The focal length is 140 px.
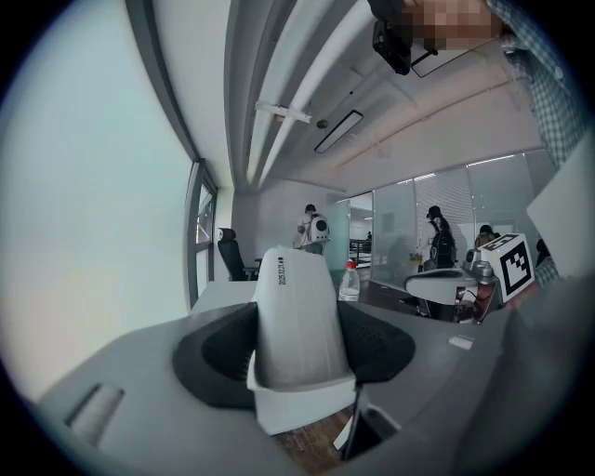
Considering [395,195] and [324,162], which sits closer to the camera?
[395,195]

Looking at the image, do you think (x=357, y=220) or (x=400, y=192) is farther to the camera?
(x=357, y=220)

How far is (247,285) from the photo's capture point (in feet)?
2.517

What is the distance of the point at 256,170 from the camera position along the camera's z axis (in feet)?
6.202

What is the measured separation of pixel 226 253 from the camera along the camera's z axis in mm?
1512

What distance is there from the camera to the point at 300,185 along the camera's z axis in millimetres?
3514

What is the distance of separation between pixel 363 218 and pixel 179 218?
4.320 metres

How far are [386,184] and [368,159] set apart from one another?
94.0 cm

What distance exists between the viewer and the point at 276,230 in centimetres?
325.3

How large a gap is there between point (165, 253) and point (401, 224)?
3.652m

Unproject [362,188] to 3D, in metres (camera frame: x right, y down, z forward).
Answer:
(1.793, -1.314, 3.541)

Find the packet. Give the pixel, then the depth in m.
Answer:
[296,317], 0.074 m

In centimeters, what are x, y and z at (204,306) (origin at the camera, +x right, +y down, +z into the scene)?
(-37.2, 28.6, 47.7)

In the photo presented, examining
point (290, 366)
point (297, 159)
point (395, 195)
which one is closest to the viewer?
point (290, 366)

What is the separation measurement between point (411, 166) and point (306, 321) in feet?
11.609

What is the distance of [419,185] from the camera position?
2.171m

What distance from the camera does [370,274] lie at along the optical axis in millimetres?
3273

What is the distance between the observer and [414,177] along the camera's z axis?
87.79 inches
